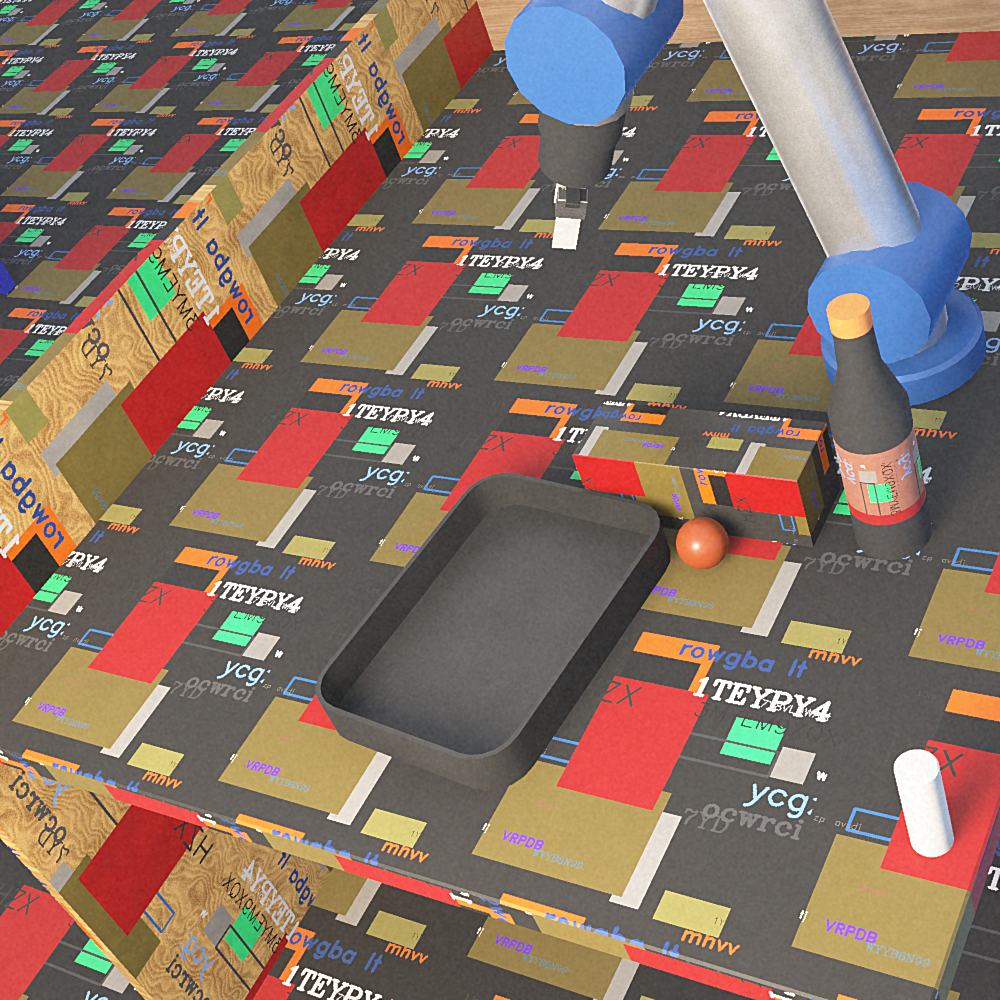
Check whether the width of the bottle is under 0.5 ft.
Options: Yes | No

Yes

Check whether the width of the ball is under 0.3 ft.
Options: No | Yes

Yes

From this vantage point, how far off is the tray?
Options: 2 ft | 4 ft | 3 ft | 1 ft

4 ft

